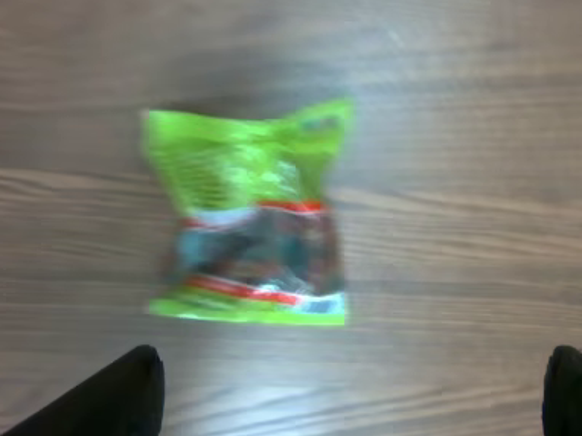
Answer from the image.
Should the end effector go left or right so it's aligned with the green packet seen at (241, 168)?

Left

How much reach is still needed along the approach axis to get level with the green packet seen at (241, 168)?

217 mm

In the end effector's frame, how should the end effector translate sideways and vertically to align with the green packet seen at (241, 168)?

65 mm left, then 47 mm down

